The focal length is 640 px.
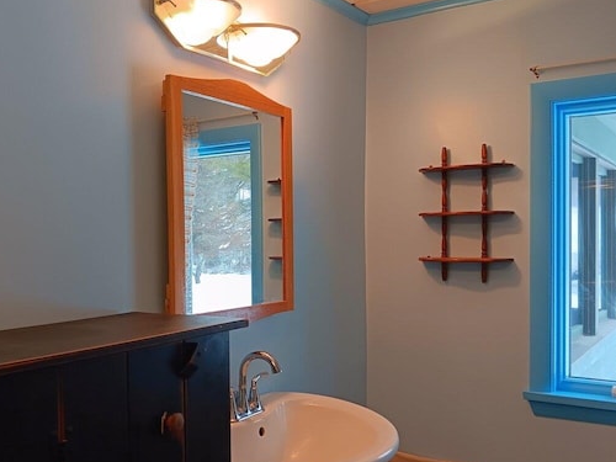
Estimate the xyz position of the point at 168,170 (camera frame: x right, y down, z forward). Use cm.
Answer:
(-36, -16, 169)

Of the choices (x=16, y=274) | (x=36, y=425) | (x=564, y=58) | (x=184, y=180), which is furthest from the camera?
(x=564, y=58)

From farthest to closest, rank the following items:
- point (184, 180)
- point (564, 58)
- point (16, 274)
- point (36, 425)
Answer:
point (564, 58) → point (184, 180) → point (16, 274) → point (36, 425)

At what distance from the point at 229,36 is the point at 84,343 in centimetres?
113

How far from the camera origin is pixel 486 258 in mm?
2395

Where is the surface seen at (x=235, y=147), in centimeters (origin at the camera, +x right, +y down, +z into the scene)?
(-21, -25, 193)

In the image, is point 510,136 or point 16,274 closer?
point 16,274

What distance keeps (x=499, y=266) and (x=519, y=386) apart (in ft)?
1.47

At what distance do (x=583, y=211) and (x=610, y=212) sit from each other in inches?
3.6

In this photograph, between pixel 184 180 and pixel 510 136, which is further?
pixel 510 136

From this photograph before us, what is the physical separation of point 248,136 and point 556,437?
152 centimetres

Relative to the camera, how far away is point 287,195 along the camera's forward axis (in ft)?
6.95

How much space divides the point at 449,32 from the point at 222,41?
1.02m

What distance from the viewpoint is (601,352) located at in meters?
2.34

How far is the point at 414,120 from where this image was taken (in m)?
2.58

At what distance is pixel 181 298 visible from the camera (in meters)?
1.69

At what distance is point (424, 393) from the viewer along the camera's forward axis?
2558mm

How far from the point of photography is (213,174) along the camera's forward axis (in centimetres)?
184

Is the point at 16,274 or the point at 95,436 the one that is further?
the point at 16,274

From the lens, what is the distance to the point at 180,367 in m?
1.24

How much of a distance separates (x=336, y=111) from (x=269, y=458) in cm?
131

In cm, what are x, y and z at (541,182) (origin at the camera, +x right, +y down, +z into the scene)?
(84, -17, 233)

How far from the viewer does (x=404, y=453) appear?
8.48 ft
